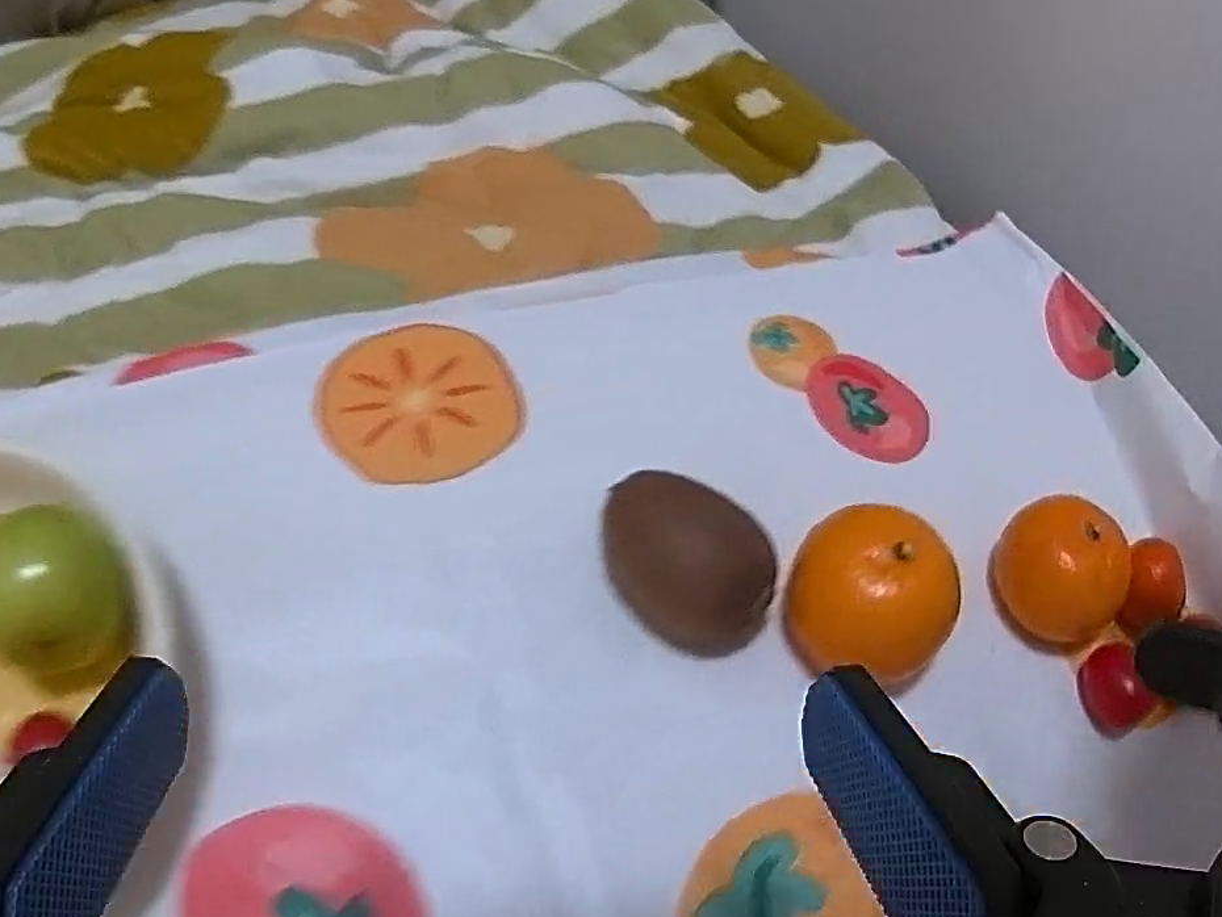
Q: How should the kiwi @ <689, 562> be displaced, using the camera's left/right, up/down and forward/back directions, so that it sits where the orange @ <871, 598> is? (Unit: metres) Roughly is fine. Use signs: + is right and down and forward.
A: [0.05, 0.01, -0.02]
Q: I'm trying to figure out the layout here. Is the orange @ <871, 598> on the left or the right of the small red fruit @ <1112, 694> in the photo?
A: left
Q: width of the kiwi more than 0.031 meters? (yes/no)
A: yes
